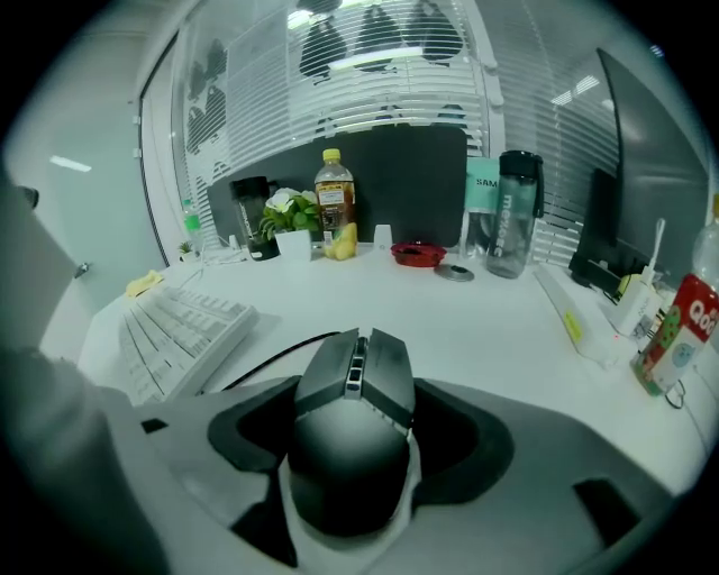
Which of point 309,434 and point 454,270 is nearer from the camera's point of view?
point 309,434

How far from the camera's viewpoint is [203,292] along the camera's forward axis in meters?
0.26

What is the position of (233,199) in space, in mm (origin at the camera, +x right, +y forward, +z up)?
(-279, 294, 202)

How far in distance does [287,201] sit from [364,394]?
31.8cm

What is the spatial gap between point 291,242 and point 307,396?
296 millimetres

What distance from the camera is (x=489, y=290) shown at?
0.669 feet

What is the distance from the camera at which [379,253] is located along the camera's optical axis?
34.6 centimetres

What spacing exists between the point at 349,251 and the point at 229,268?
304 millimetres

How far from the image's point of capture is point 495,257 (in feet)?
0.76

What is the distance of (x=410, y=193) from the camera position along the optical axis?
0.29 metres

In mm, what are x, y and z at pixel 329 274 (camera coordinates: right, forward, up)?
(-50, 274, 27)

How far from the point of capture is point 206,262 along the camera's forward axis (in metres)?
0.44

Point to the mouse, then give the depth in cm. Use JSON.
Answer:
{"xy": [351, 420], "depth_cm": 6.8}

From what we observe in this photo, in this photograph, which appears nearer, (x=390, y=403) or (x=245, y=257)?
(x=390, y=403)

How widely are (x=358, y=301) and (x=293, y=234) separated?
0.20 m

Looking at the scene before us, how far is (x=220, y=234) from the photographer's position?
1.692ft

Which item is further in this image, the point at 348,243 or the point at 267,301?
the point at 348,243

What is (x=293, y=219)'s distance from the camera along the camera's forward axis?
0.28 metres
